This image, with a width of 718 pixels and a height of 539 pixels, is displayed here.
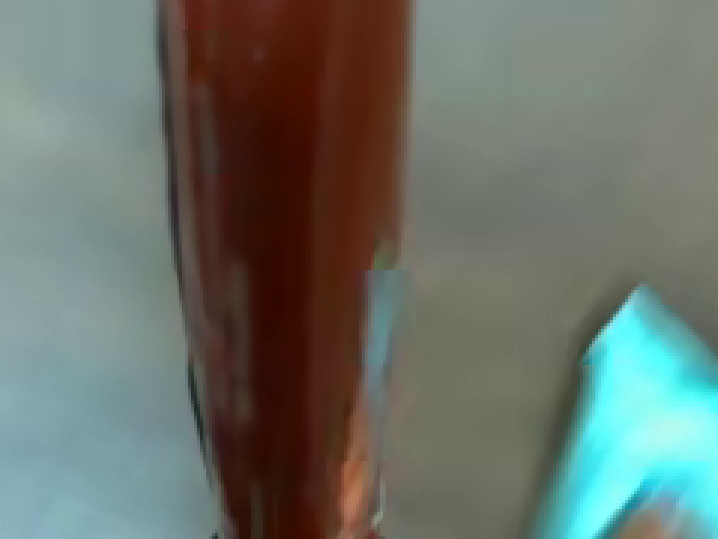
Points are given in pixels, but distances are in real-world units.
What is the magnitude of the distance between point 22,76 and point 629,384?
5.69 inches

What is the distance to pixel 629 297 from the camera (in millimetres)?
226

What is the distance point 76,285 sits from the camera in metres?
0.212

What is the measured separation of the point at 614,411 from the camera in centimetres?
21.6

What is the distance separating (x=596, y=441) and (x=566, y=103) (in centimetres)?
7.5

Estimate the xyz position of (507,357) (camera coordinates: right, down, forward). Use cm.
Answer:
(3.4, 2.0, 22.8)

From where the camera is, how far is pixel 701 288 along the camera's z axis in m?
0.228

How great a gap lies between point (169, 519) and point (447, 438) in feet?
0.227

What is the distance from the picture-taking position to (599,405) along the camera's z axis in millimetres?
216

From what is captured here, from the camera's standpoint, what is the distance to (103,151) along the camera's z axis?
0.665ft

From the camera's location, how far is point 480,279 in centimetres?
22.1

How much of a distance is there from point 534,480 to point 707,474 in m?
0.042

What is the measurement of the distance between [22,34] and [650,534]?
16.7 cm

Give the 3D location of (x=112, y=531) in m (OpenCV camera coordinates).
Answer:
(-0.059, 0.063, 0.233)

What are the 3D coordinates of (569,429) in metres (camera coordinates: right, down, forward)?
(0.050, 0.038, 0.235)

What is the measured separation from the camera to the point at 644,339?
21.6cm

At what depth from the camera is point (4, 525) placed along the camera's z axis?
0.229 m
